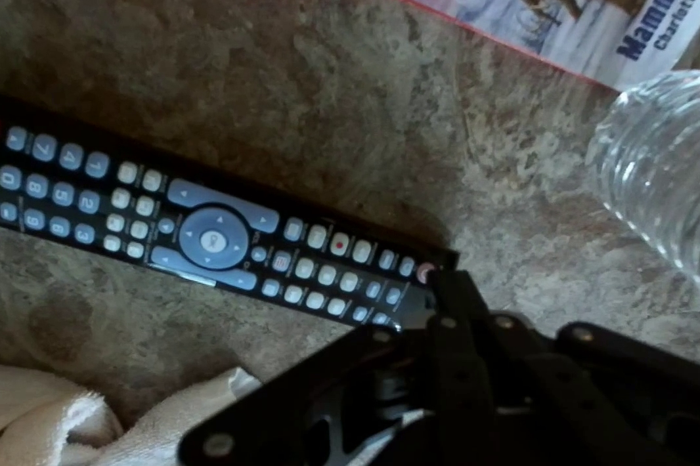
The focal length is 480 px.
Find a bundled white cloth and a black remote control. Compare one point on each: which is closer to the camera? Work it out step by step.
Bundled white cloth: pixel (27, 424), depth ≈ 19.2 cm
Black remote control: pixel (48, 178), depth ≈ 16.5 cm
Compare the depths: 16.5 < 19.2
Answer: black remote control
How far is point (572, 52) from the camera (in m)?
0.188
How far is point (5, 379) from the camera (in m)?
0.217
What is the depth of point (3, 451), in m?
0.187
